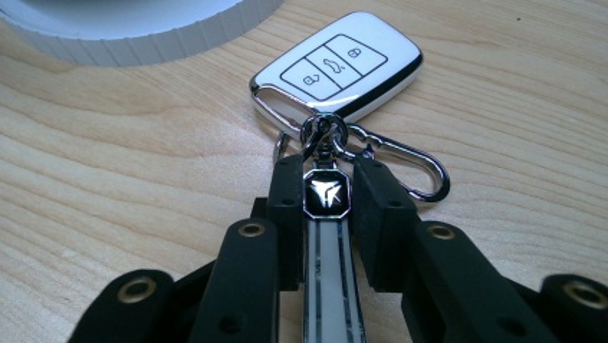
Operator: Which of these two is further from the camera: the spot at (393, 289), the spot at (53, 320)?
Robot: The spot at (53, 320)
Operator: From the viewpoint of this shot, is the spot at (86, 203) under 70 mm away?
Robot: No
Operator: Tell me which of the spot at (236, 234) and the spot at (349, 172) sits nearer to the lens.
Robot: The spot at (236, 234)
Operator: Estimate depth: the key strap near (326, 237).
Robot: 83 mm
